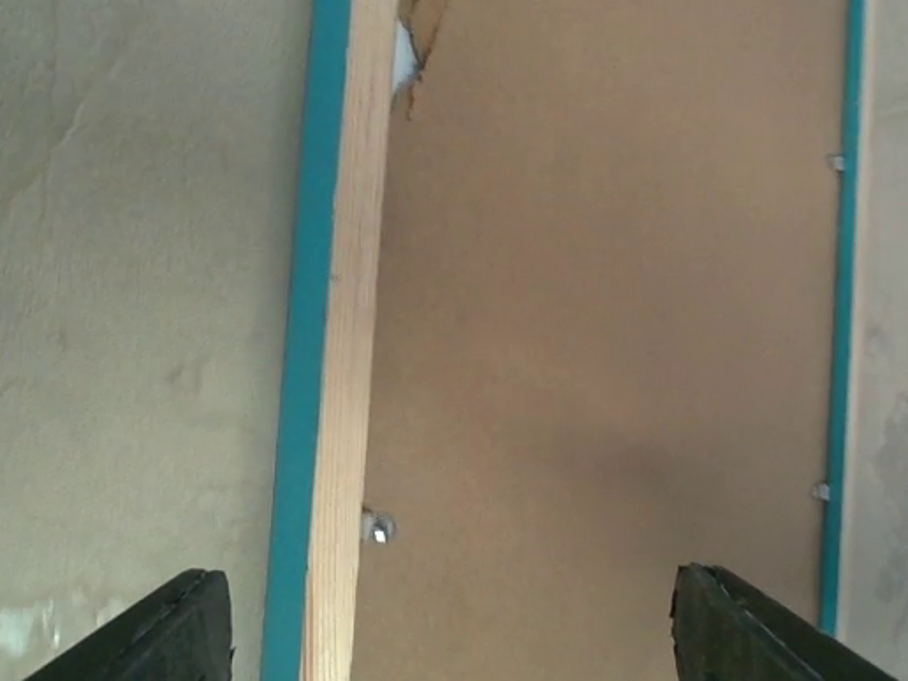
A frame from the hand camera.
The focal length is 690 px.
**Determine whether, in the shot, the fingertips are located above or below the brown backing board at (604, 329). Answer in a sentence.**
In the shot, the fingertips are below the brown backing board at (604, 329).

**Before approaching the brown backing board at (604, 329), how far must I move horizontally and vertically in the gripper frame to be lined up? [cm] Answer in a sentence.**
To line the gripper up with the brown backing board at (604, 329) in its own frame, it should move 5.7 centimetres to the right and 2.8 centimetres down.

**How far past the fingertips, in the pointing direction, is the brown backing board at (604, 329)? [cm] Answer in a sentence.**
The approach-axis offset between the TCP and the brown backing board at (604, 329) is 16.7 centimetres.

